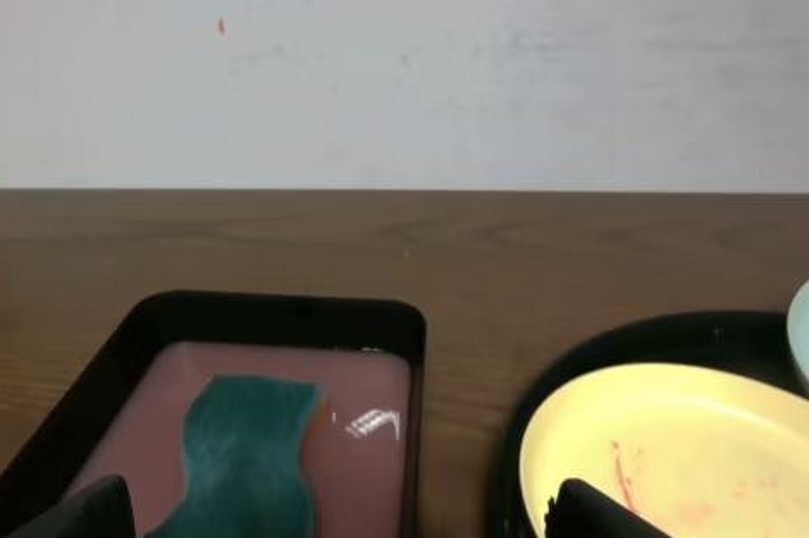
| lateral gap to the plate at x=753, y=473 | right by 21 centimeters |
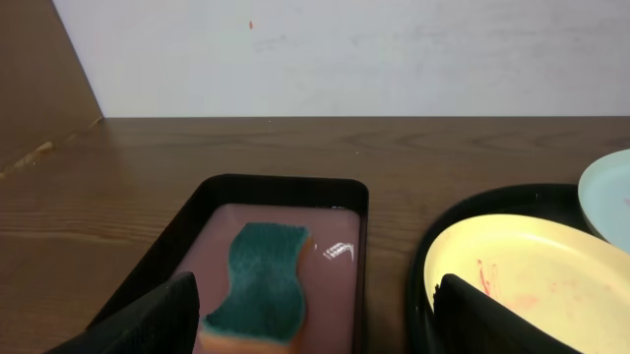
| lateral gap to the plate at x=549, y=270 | right by 20 centimeters |
